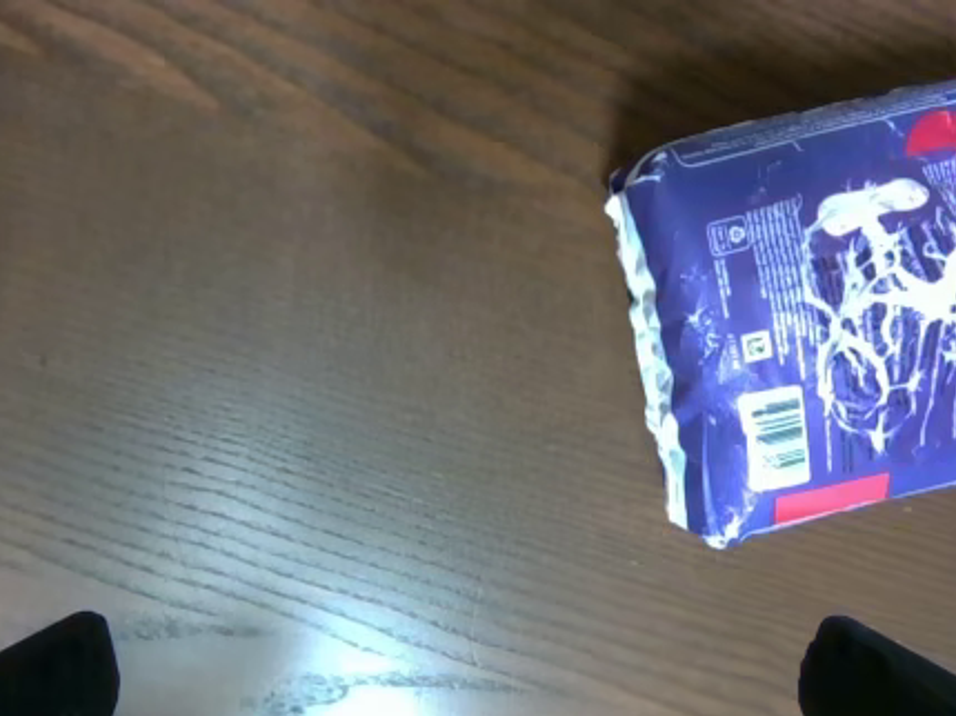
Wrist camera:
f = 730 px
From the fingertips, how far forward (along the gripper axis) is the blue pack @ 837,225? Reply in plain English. The fingertips would draw even with the blue pack @ 837,225 after a forward move of 0.141 metres.
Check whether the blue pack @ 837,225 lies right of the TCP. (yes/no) yes
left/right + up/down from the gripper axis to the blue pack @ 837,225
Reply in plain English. The alignment correction needed for the blue pack @ 837,225 in the tool frame is 0.112 metres to the right and 0.026 metres up.
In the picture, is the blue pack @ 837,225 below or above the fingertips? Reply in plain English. In the picture, the blue pack @ 837,225 is above the fingertips.
